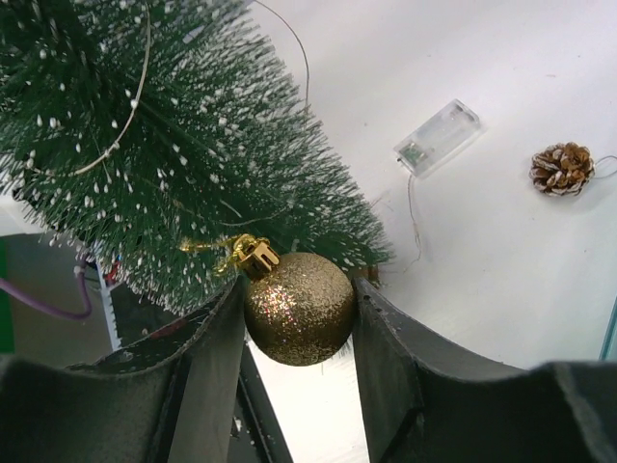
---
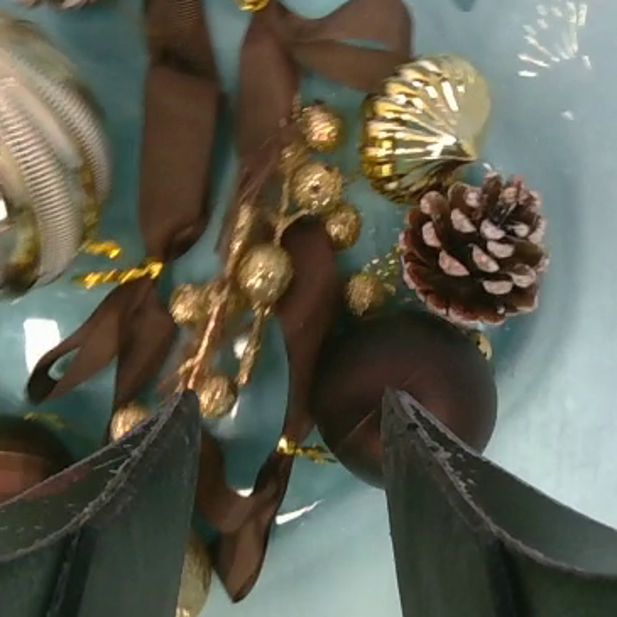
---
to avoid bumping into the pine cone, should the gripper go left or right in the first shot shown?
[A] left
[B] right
A
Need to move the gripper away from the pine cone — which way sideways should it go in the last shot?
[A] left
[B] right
A
